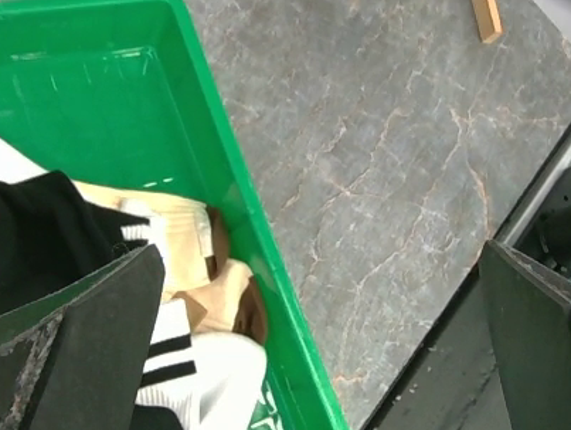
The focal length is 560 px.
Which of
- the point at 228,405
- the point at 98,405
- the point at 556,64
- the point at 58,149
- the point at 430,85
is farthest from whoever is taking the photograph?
the point at 556,64

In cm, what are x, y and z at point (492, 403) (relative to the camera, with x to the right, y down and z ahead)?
(18.3, 16.7, 48.5)

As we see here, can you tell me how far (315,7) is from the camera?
543mm

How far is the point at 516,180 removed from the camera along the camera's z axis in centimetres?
57.7

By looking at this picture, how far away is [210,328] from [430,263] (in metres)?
0.216

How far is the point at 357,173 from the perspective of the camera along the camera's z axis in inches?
19.93

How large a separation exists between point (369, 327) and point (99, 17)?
1.049 ft

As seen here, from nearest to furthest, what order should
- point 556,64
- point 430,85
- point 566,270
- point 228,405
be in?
point 228,405, point 566,270, point 430,85, point 556,64

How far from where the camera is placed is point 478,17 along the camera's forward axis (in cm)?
62.3

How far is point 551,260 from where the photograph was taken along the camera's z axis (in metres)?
0.538

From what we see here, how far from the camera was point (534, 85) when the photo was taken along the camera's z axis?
631 mm

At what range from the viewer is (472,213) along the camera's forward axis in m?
0.543

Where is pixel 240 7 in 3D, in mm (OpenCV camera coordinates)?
(-42, -193, 511)

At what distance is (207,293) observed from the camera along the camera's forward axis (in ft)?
1.331

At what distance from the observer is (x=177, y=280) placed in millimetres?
400

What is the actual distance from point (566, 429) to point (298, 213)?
38.3 cm

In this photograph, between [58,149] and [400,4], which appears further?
[400,4]

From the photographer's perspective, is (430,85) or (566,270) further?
(430,85)

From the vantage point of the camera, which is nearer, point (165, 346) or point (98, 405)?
point (98, 405)

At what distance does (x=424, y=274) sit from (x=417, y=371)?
85mm

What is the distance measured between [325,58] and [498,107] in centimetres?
21.2

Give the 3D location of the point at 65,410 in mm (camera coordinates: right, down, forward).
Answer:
(-37, 33, 98)

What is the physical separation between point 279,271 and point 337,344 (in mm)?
104
